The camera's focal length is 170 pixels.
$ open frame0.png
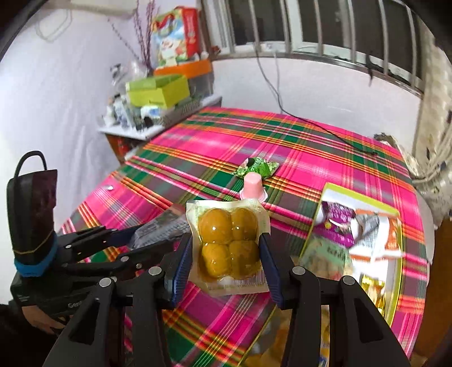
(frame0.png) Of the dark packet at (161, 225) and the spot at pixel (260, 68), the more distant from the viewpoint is the spot at pixel (260, 68).
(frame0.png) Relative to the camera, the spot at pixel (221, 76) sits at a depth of 757 mm.
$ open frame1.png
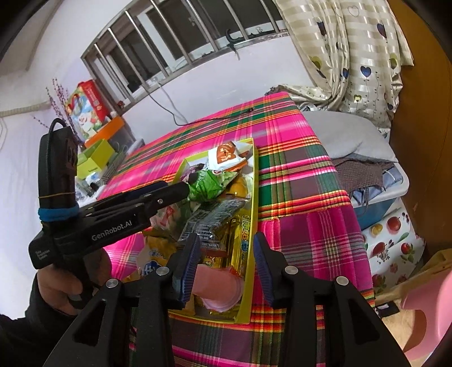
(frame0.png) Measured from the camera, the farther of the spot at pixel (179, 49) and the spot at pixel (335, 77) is the spot at pixel (179, 49).
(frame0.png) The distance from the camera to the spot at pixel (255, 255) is 110 mm.
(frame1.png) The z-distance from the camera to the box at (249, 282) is 143 mm.
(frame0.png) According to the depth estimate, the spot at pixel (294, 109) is 672 mm from the camera.
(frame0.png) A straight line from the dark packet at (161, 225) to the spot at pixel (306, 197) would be 231 mm long.
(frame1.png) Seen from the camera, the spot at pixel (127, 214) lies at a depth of 108 mm.
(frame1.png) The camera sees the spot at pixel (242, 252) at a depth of 170 mm.
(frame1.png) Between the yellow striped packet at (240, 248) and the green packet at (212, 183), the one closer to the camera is the yellow striped packet.
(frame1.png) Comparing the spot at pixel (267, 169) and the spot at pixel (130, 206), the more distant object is the spot at pixel (267, 169).
